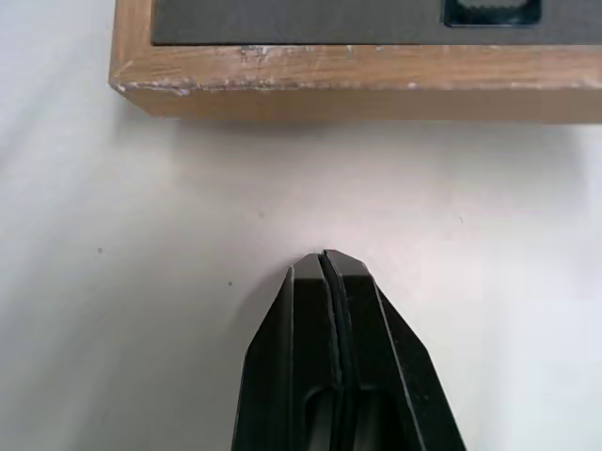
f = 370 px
Looking through the camera, pixel [183, 147] is about 111 mm away.
The distance between the lens and pixel [403, 82] is 71 mm.
Comparing pixel [475, 194] and pixel [331, 80], the more distant object is pixel [475, 194].
The camera's distance to pixel [499, 73] comes out to 70 mm.
Relative to the camera, pixel [597, 304] sits at a depth of 105 mm.
